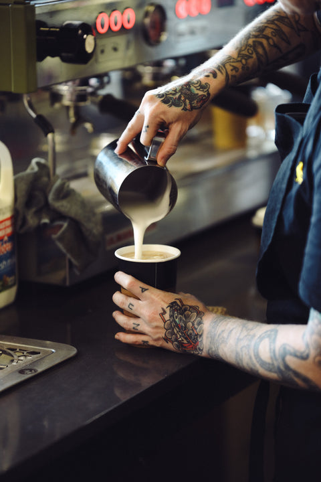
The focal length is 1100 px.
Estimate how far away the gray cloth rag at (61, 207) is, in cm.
169.5
